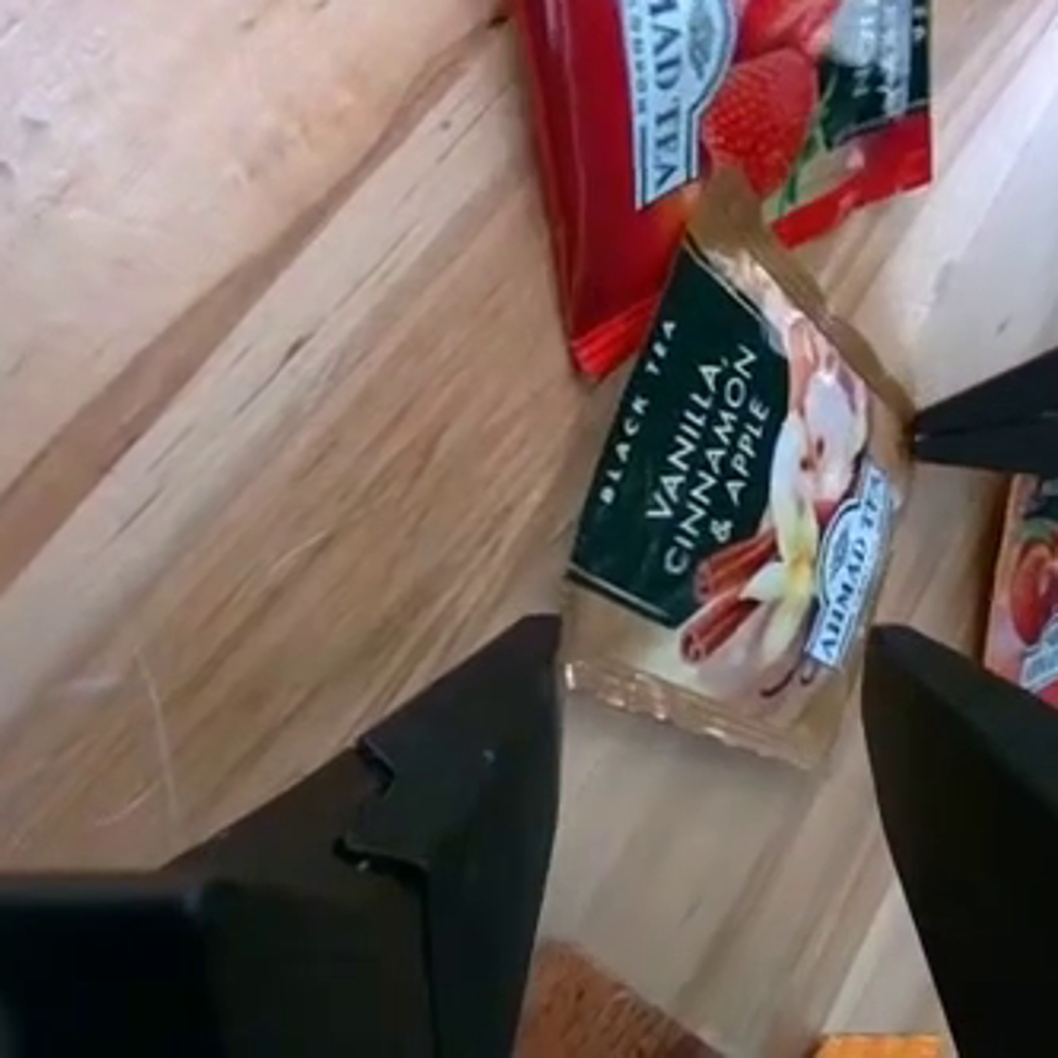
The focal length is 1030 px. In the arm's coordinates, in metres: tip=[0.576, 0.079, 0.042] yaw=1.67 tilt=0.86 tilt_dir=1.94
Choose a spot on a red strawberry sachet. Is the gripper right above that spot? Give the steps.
Red strawberry sachet: pixel (722, 27)
Where the gripper would land: (580, 636)
Offset right in the image ≈ 0.014 m
Offset up in the image ≈ 0.071 m
Image right, in the arm's axes = (cos(yaw), sin(yaw)) = (cos(1.67), sin(1.67)) = (-0.099, 0.995)
Image up, in the arm's axes = (-sin(yaw), cos(yaw)) = (-0.995, -0.099)
Move = offset right × image right + offset up × image up = 0.014 × (-0.099, 0.995) + 0.071 × (-0.995, -0.099) = (-0.072, 0.007) m
Target = tip + move = (0.576, 0.079) + (-0.072, 0.007) = (0.504, 0.086) m
Distance to move = √((-0.072)² + 0.007²) = 0.072 m
Lined up (within 0.02 m)? 0.072 ≥ 0.02, so no
